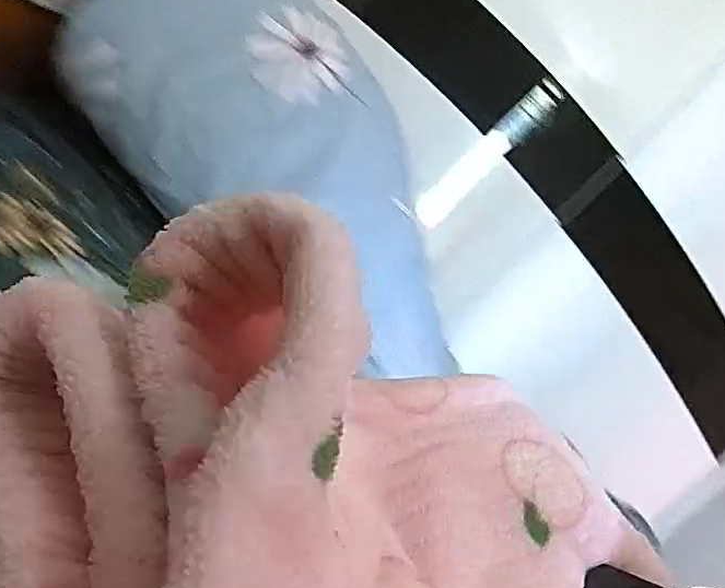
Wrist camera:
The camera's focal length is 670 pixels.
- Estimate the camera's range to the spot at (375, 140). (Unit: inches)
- Roughly 32.7 inches
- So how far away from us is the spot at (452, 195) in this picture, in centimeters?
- Roughly 187.0 centimeters
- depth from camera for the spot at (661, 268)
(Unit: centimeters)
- Roughly 193.5 centimeters
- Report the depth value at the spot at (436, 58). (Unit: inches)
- Roughly 70.8 inches
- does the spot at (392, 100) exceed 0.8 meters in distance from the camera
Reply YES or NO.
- YES
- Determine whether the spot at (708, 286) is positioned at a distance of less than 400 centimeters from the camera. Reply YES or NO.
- YES
